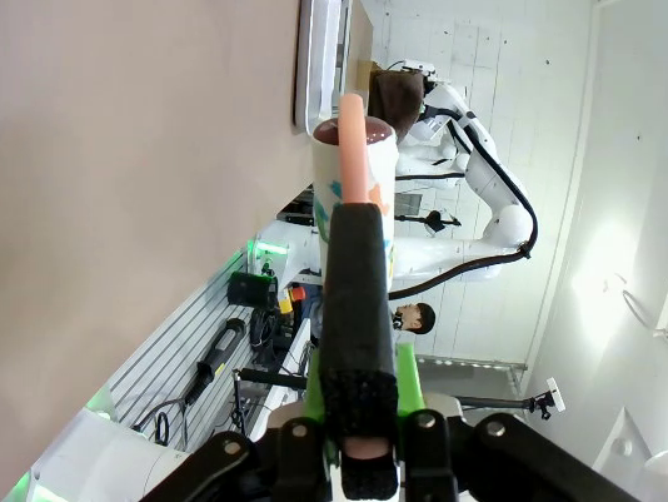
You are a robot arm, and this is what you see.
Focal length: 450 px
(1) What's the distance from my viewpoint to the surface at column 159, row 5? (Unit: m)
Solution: Around 0.332 meters
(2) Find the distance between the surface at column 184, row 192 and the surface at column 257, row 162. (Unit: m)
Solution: Around 0.232 meters
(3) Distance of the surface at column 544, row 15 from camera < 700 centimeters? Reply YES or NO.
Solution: YES
